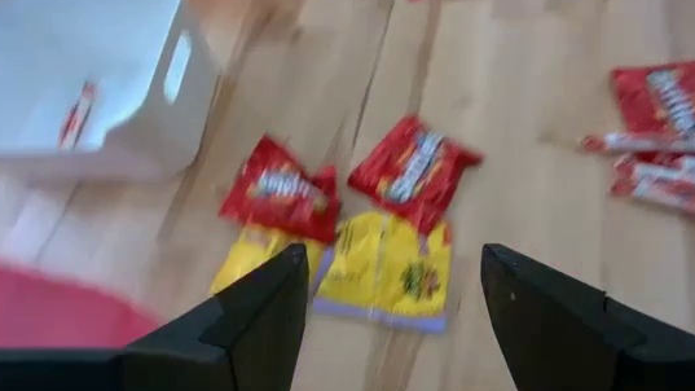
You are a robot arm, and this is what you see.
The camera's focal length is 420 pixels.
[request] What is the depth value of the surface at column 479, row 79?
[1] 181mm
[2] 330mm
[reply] [2] 330mm
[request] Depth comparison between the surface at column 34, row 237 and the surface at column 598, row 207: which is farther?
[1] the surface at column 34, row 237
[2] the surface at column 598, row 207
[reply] [1] the surface at column 34, row 237
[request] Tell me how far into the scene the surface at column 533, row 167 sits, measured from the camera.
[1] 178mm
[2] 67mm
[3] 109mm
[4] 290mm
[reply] [4] 290mm
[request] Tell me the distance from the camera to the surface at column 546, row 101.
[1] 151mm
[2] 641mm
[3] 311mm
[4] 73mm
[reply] [3] 311mm
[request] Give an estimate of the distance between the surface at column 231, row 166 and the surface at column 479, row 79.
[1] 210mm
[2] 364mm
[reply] [1] 210mm
